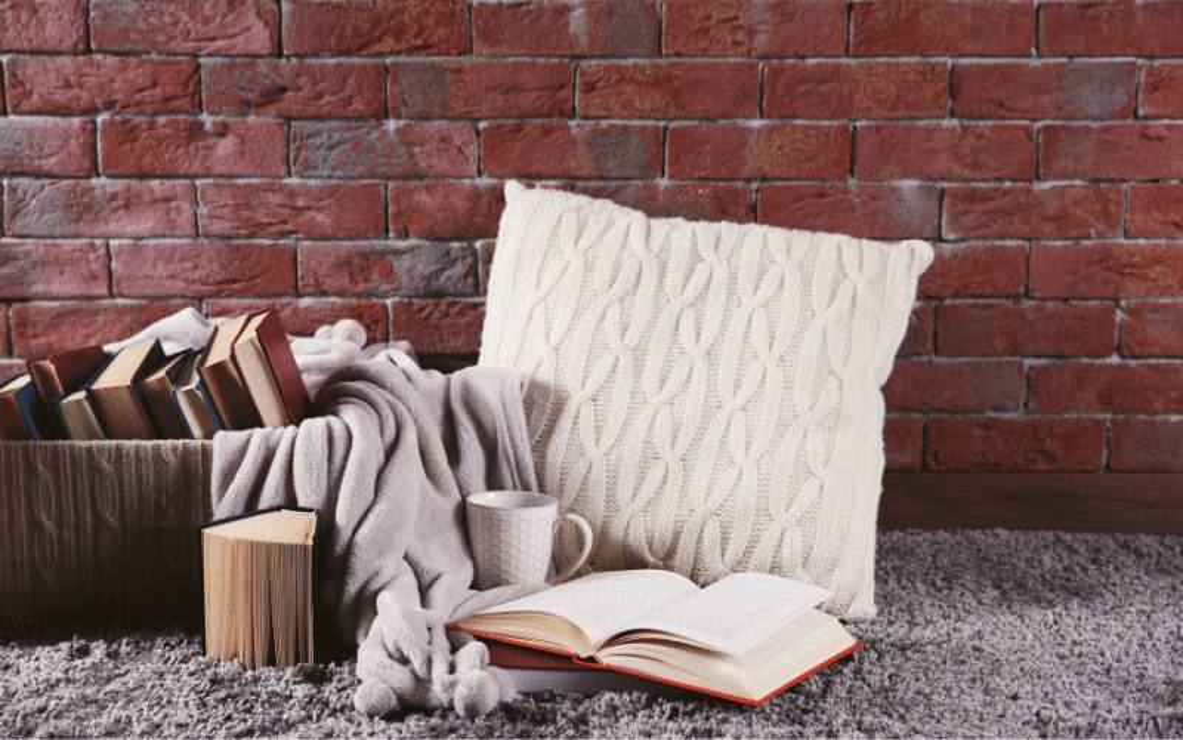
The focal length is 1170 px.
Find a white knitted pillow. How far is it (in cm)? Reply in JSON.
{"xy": [703, 387], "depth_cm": 120.2}
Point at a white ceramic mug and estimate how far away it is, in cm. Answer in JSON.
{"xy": [518, 537], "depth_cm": 111.5}
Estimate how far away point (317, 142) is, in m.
1.48
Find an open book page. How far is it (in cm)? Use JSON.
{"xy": [604, 600], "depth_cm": 104.2}
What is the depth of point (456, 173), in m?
1.49
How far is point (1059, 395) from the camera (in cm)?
151.3
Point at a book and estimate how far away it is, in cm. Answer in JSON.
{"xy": [679, 629], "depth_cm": 96.9}
